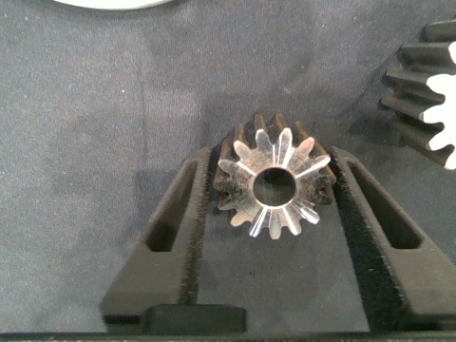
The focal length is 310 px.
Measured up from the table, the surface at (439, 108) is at 0.030 m.
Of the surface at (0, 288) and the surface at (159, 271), the surface at (0, 288) is lower.
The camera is 0.121 m above the table.
